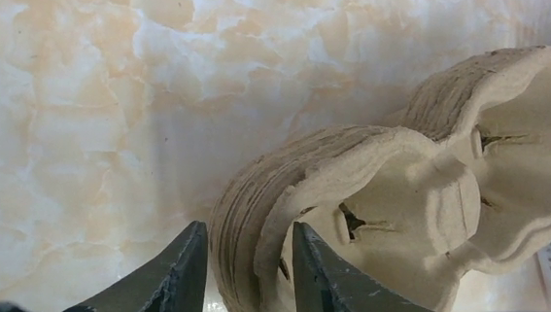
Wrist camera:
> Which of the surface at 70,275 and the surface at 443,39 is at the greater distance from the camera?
surface at 443,39
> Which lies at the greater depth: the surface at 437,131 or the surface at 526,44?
surface at 526,44
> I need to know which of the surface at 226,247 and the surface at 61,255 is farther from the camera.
surface at 61,255
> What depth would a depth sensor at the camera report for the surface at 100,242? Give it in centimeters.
18.8
